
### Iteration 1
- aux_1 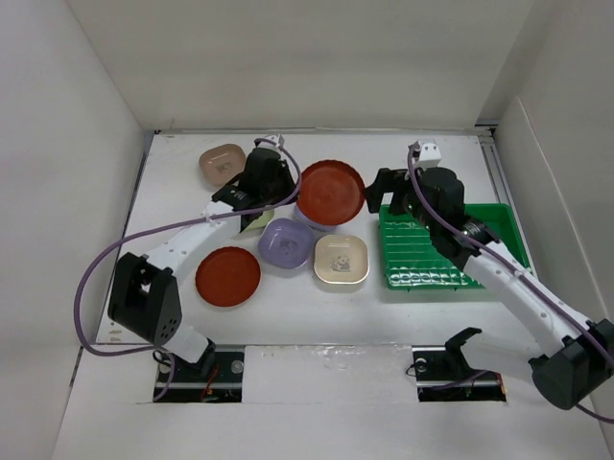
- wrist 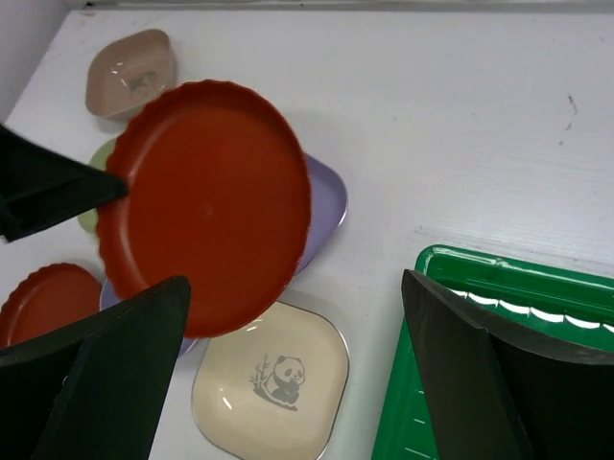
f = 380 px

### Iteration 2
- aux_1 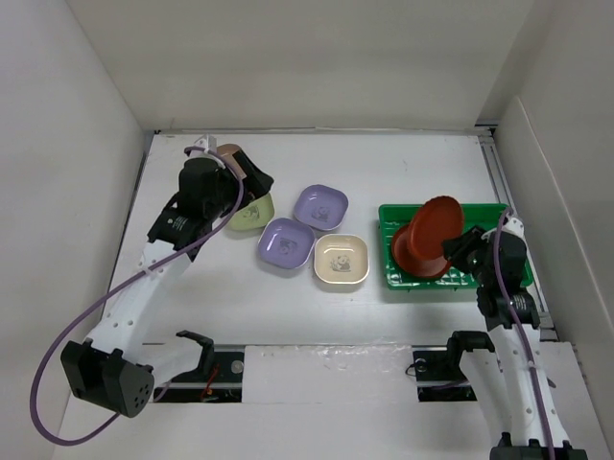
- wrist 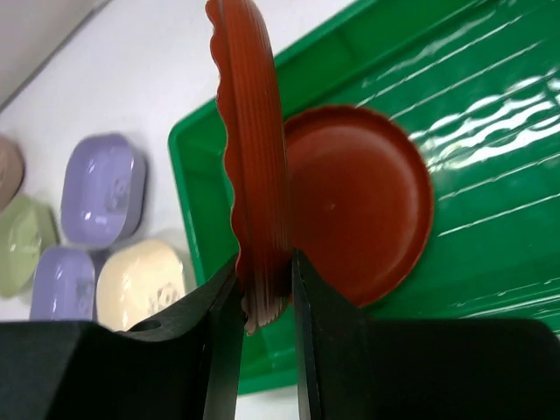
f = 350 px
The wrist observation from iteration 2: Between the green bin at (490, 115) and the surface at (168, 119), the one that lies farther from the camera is the surface at (168, 119).
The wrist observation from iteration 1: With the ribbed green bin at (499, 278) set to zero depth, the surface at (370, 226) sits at 0.09m.
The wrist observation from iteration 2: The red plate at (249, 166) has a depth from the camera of 0.11m.
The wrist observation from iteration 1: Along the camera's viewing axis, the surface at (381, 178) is 0.42m out.
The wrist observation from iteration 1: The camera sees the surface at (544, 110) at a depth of 0.40m.
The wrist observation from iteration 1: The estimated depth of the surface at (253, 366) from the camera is 0.39m.
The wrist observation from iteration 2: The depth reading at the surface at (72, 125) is 0.54m.
